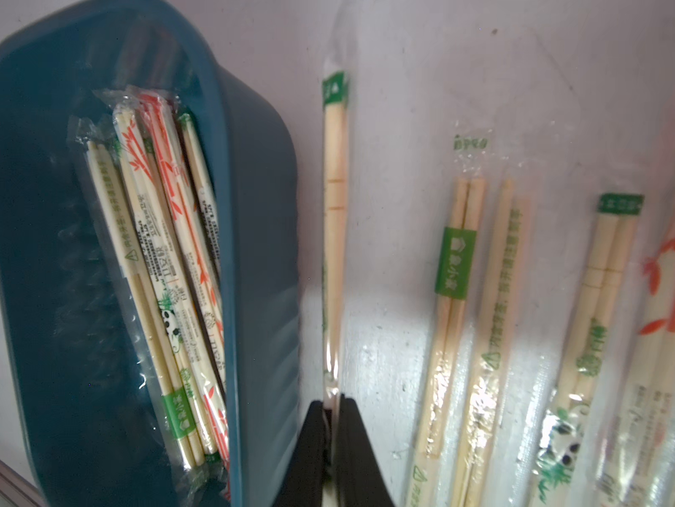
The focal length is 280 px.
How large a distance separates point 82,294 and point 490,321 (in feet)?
0.77

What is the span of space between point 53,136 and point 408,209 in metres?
0.20

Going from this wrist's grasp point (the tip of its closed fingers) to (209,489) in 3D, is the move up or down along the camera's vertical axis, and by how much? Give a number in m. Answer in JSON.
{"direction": "down", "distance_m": 0.089}

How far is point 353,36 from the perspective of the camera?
12.5 cm

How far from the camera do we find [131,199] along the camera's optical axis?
0.17 meters

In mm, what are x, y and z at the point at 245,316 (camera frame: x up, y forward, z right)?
(-20, 96, -31)

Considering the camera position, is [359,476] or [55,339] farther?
[55,339]

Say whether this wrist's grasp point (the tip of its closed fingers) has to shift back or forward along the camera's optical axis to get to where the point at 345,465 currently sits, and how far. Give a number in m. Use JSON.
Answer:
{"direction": "back", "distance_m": 0.029}

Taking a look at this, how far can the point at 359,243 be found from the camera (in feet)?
0.45

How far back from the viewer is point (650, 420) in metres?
0.10

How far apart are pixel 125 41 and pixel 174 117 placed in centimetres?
4.8

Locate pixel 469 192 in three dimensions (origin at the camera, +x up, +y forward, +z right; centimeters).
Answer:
(2.3, 11.6, 5.4)

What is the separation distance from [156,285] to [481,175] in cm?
18.7

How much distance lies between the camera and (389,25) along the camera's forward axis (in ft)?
0.39

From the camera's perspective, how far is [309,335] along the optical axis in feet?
0.51

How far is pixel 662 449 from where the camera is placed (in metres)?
0.10

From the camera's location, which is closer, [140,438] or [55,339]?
[55,339]

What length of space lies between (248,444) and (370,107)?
0.14 metres

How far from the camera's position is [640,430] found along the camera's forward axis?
0.10 metres

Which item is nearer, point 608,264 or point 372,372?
point 608,264

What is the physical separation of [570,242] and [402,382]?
0.09 meters

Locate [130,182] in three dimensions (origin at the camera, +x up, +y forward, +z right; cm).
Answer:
(3.9, 16.7, -12.2)

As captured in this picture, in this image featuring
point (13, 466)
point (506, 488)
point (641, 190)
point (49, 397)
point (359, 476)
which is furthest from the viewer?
point (13, 466)

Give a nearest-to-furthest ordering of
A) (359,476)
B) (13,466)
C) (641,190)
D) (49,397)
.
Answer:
(359,476) < (641,190) < (49,397) < (13,466)

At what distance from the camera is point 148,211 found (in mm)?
165

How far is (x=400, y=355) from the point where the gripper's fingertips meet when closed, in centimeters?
5.2

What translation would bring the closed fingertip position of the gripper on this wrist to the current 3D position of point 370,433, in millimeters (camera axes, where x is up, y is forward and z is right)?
(-37, 53, 17)
